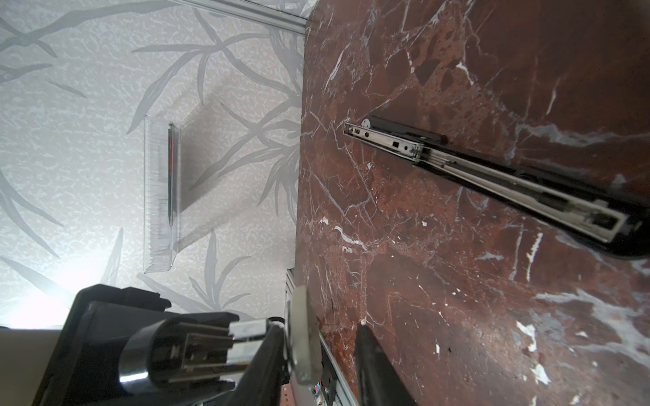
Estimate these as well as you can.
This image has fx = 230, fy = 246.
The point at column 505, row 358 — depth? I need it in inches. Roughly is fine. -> Roughly 7 inches.
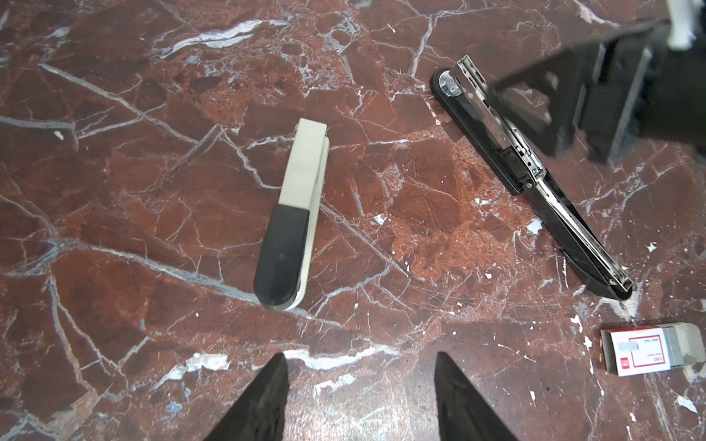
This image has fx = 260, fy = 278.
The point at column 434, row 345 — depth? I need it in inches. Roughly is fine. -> Roughly 10 inches.
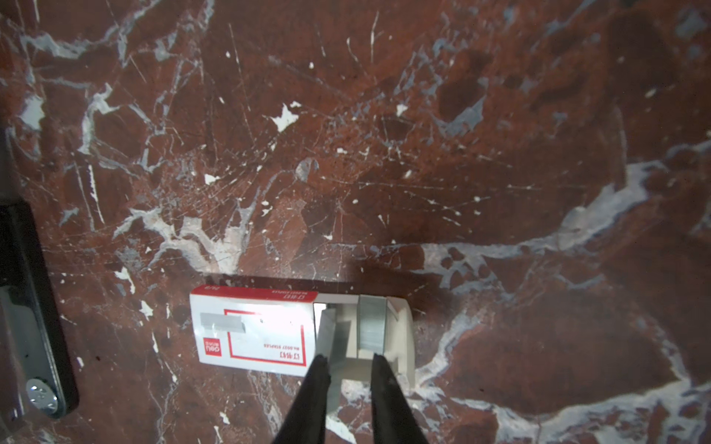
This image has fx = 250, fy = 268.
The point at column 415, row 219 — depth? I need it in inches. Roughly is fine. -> Roughly 4 inches.
